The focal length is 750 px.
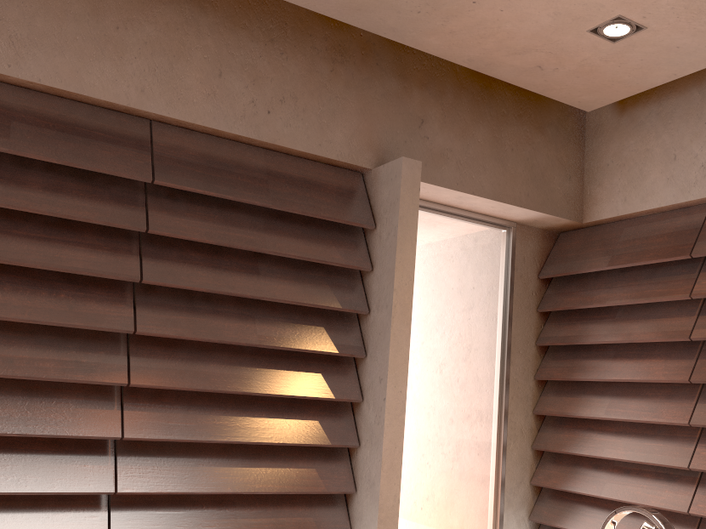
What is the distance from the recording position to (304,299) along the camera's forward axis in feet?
10.2

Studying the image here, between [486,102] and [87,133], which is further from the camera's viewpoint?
[486,102]

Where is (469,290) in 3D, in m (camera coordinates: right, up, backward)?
(0.63, -0.14, -4.02)

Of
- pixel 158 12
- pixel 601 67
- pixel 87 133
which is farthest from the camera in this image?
pixel 601 67

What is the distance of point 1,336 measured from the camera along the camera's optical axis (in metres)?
2.60

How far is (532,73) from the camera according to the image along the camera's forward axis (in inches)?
137

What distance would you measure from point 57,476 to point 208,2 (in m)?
1.92

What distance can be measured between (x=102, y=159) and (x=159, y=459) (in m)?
1.12

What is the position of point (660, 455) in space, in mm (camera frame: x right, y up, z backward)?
(1404, -872, -3377)

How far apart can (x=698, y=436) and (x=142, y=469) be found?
7.76 ft

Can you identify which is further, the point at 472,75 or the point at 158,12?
the point at 472,75

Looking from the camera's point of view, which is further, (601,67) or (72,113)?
(601,67)

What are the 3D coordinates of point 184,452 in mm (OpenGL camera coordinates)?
(-641, -714, -2873)

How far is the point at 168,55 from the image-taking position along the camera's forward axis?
9.94ft

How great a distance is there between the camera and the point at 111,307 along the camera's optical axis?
2770 mm

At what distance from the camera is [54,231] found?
2737 mm

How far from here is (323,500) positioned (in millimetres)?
3141

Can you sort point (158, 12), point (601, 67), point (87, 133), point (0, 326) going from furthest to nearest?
point (601, 67) > point (158, 12) > point (87, 133) > point (0, 326)

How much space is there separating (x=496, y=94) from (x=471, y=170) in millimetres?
456

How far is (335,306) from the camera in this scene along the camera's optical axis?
3183 millimetres

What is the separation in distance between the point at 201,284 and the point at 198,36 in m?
1.02

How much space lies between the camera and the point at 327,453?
3.18 metres

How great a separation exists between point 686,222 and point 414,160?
54.4 inches
